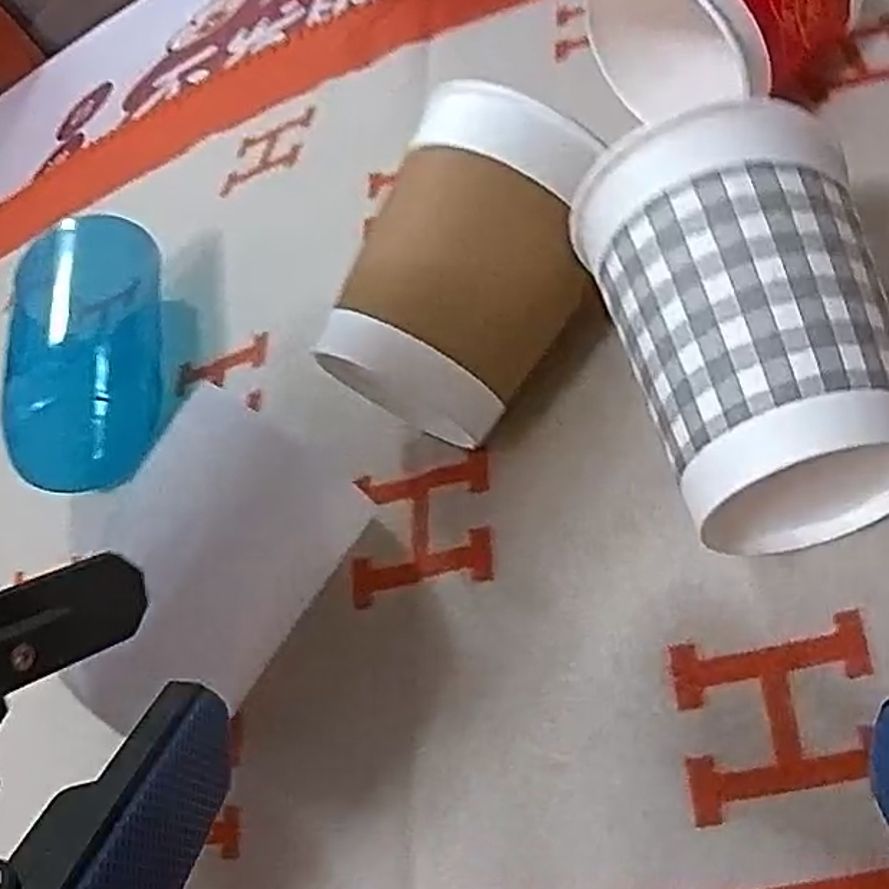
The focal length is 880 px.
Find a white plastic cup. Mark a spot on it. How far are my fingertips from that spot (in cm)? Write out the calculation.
Where the fingertips would meet: at (560, 711), depth ≈ 12.9 cm
White plastic cup: at (780, 405), depth ≈ 16.2 cm
Ahead = object depth − fingertip depth = 16.2 − 12.9 = 3.3 cm
Right of the fingertips ≈ 4.2 cm
Down from the fingertips ≈ -4.8 cm
Straight-line distance = √(ahead² + right² + down²) = √(3.3² + 4.2² + (-4.8)²) = 7.2 cm
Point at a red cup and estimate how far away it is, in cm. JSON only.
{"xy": [724, 16], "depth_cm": 22.6}
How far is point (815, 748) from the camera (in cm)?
18.0
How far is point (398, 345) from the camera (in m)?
0.21
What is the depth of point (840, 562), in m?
0.20
